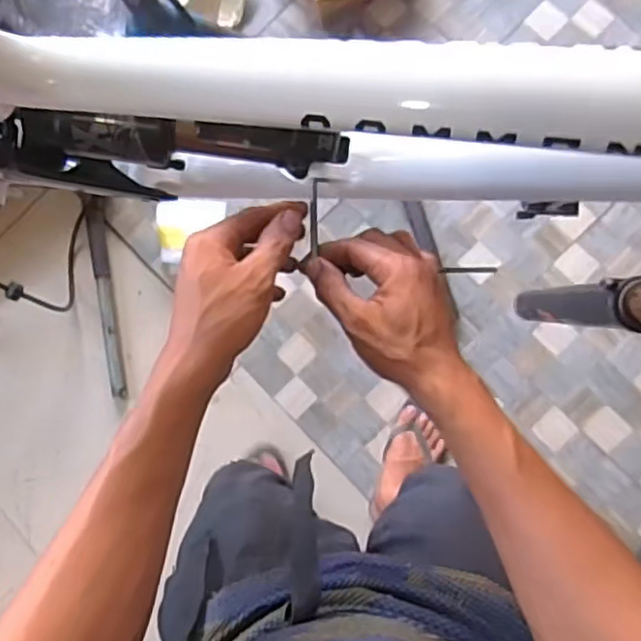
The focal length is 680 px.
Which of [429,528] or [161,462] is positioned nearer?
[161,462]

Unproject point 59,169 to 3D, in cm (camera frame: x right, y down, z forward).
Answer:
(-20.8, -12.0, 51.9)

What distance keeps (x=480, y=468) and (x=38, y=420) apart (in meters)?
1.23

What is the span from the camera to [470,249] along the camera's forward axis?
4.669 ft

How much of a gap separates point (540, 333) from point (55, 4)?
121.1 centimetres

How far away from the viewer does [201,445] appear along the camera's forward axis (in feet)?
4.64

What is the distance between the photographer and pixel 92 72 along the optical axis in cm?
35.9

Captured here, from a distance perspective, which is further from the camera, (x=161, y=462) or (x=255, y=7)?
(x=255, y=7)

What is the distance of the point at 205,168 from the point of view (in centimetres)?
58.6

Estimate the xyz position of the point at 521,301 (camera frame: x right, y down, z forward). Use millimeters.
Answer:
(278, -28, 978)

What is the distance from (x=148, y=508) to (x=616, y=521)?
3.854 feet

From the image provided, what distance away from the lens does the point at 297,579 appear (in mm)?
505

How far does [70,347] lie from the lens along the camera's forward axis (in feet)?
4.72

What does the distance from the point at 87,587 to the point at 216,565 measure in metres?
0.28

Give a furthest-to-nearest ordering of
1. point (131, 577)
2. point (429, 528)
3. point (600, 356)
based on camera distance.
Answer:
point (600, 356) > point (429, 528) > point (131, 577)

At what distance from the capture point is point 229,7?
143.0 cm

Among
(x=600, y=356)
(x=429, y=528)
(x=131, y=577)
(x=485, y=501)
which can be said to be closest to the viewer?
(x=131, y=577)

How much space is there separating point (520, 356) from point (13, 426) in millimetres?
1087

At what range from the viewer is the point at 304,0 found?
1.45 m

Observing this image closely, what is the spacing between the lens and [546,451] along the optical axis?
4.503 feet

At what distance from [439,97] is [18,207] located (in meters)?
1.34

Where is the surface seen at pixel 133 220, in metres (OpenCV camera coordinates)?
(-0.416, -0.220, 1.463)

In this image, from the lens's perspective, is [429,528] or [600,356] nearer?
[429,528]
